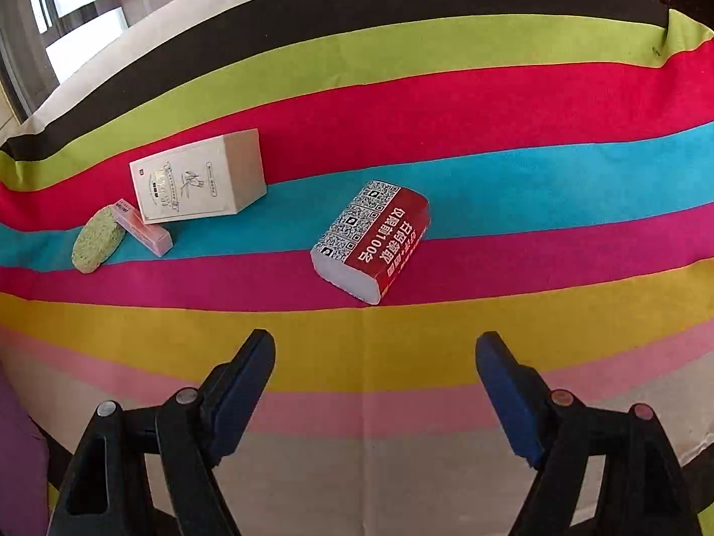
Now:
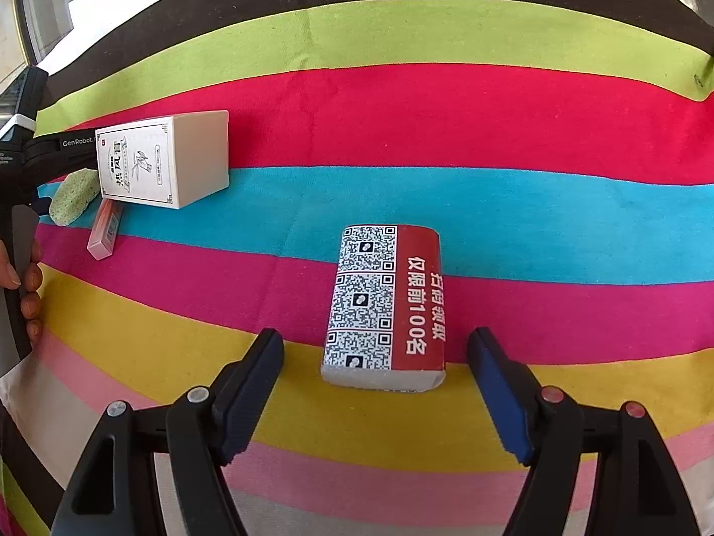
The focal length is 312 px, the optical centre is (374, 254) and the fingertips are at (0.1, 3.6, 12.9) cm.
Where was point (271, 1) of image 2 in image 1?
[301, 28]
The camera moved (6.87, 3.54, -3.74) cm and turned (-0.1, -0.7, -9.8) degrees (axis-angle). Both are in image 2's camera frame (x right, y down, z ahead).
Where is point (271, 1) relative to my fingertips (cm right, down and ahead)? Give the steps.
Match in image 1: (301, 28)
Lens distortion: too large to triangulate
Depth by eye: about 17.9 cm
Right of the camera: about -8.4 cm
Down from the camera: about -20.5 cm
From the fingertips = (right, down, depth) - fingertips = (-8.4, -20.5, 17.9) - (0.1, 3.6, 12.9) = (-8.5, -24.1, 5.0) cm
Is that point where the fingertips would close? no
